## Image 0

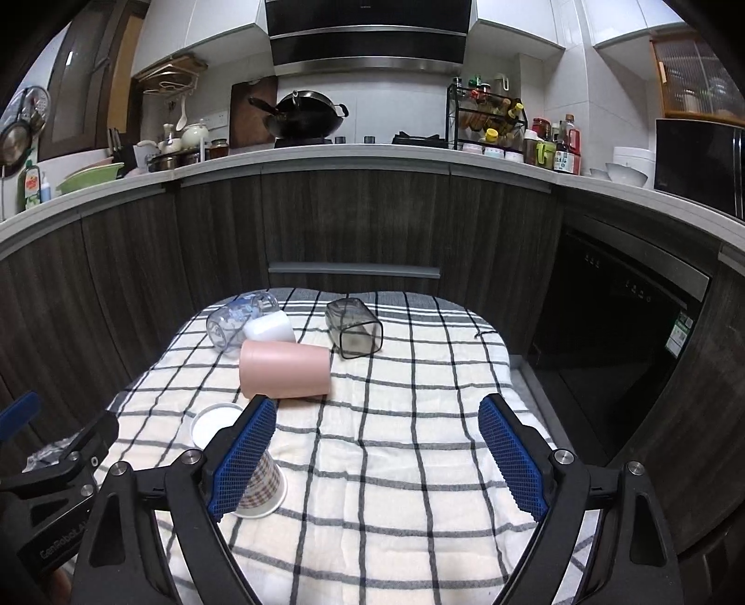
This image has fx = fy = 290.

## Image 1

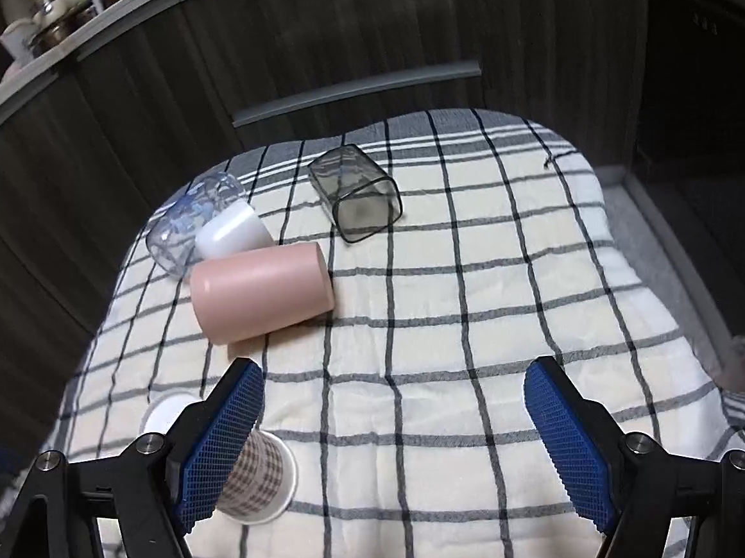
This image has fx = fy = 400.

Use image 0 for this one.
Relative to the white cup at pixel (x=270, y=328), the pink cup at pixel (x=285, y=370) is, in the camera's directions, 4.2 centimeters right, 4.5 centimeters down and 6.5 centimeters back.
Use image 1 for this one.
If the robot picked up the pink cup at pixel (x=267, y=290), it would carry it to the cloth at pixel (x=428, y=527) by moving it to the right in the frame.
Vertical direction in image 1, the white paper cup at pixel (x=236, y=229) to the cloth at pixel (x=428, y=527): down.
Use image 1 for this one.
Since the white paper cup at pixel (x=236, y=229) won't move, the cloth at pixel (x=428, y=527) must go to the left in the image to meet it.
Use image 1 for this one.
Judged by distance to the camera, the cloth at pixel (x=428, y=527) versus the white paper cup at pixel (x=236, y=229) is closer.
